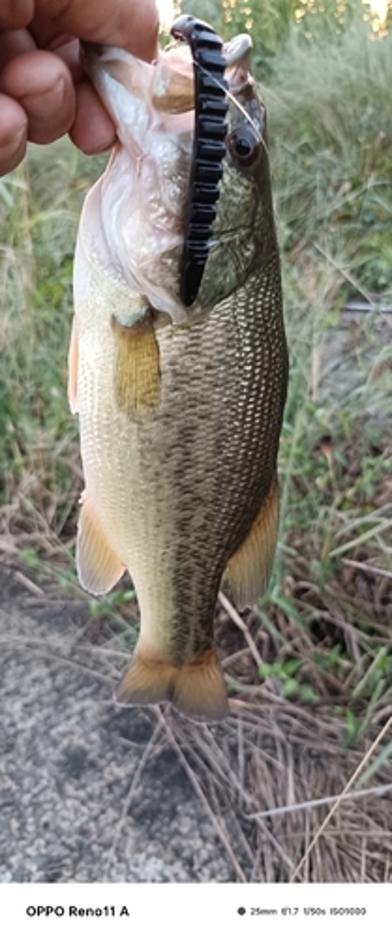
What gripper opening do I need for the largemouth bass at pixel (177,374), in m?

Maybe 0.084 m.

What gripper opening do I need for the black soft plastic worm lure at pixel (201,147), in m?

Maybe 0.010 m.

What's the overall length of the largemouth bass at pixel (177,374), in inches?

Maybe 10.1 in.

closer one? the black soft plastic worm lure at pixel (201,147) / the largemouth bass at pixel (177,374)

The black soft plastic worm lure, by the look of it.

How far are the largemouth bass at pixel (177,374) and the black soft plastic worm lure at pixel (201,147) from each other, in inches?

Around 3.8 in, point to point.

